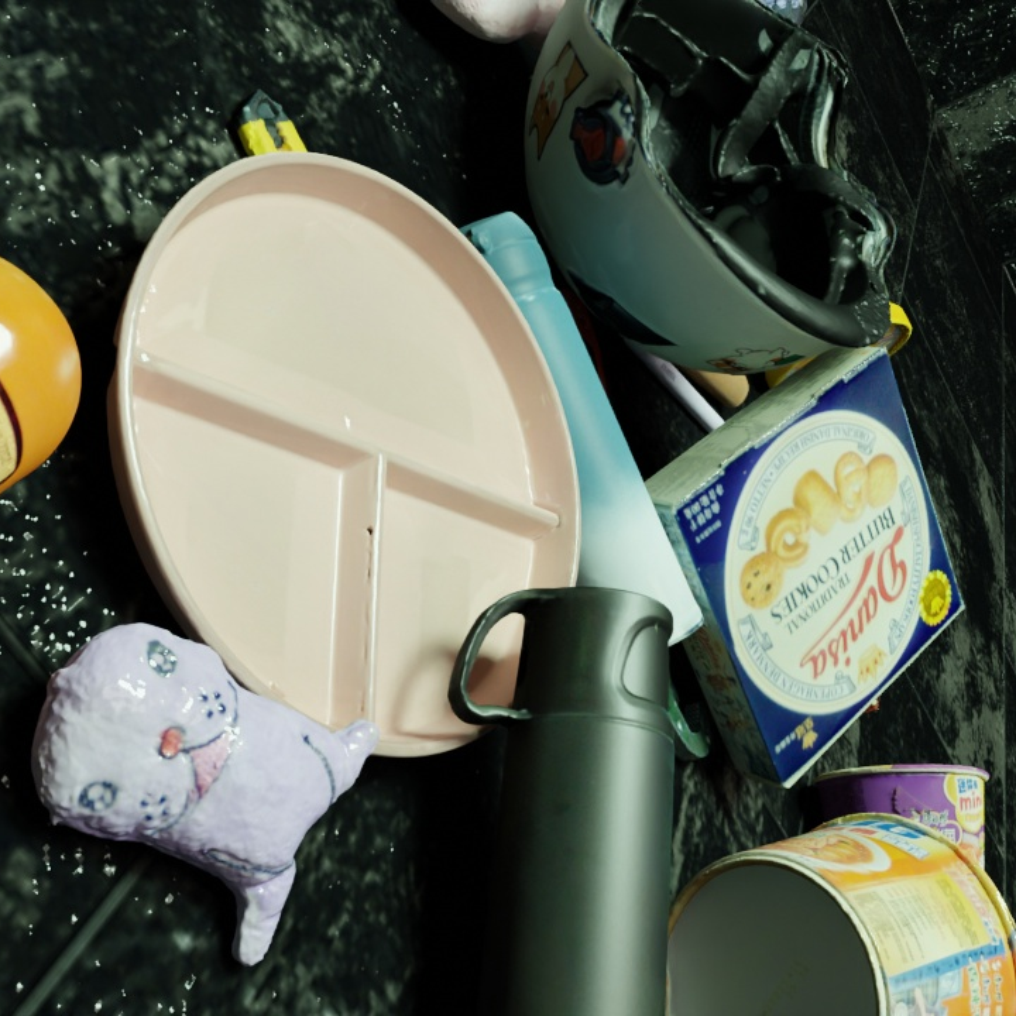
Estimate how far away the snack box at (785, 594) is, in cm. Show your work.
Edges: (881, 349), (782, 785)
True span across the view ≈ 25.0 cm
Span in the image = √((881 - 782)² + (785 - 349)²) = 447 px
Focal length ≈ 1290 px
Distance = focal length × true span / span in the image = 1290 × 25.0 / 447 = 72.1 cm
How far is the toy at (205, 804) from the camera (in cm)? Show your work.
Edges: (51, 677), (320, 818)
True span across the view ≈ 9.0 cm
Span in the image = √((320 - 51)² + (818 - 677)²) = 304 px
Distance = focal length × true span / span in the image = 1290 × 9.0 / 304 = 38.2 cm
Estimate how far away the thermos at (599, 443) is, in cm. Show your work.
Edges: (490, 216), (673, 642)
True span across the view ≈ 22.2 cm
Span in the image = √((673 - 490)² + (642 - 216)²) = 464 px
Distance = focal length × true span / span in the image = 1290 × 22.2 / 464 = 61.7 cm
